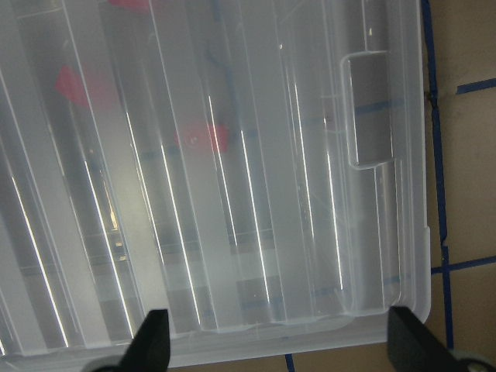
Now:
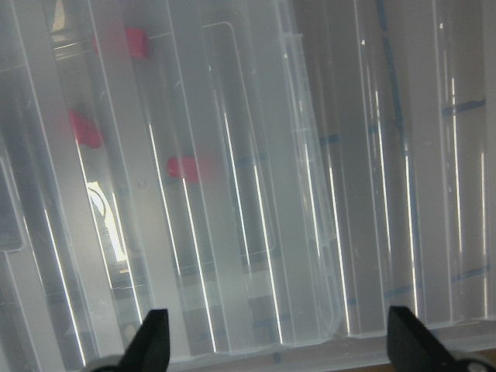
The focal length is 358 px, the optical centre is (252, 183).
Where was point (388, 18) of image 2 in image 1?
out of view
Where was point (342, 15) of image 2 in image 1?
out of view
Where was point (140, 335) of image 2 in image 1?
on the gripper
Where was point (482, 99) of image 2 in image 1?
out of view
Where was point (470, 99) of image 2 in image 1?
out of view
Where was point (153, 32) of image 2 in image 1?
out of view
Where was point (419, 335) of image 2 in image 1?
on the gripper
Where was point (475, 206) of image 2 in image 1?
out of view
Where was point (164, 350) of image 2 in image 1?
on the gripper
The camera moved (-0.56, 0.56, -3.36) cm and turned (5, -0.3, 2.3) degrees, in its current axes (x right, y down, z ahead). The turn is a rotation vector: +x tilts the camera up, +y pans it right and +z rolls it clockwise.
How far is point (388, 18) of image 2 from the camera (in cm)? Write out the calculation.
In image 1: out of view, so can't triangulate
Depth ≈ 45.7 cm
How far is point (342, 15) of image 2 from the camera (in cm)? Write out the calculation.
In image 1: out of view, so can't triangulate
Depth ≈ 45.4 cm
